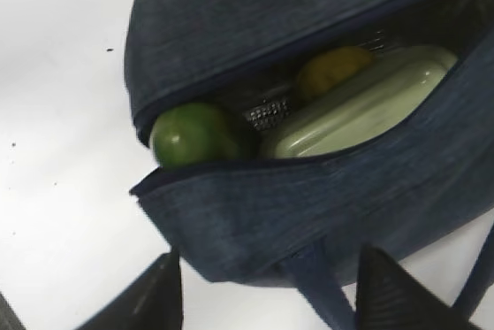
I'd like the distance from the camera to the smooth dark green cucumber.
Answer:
Close to 0.187 meters.
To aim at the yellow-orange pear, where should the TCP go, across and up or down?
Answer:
Translate 0.052 meters right and 0.019 meters up.
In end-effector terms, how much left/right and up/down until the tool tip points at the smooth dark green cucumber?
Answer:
It needs 0.031 meters left and 0.015 meters up.
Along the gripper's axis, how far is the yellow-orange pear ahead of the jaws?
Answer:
Something like 0.227 meters.
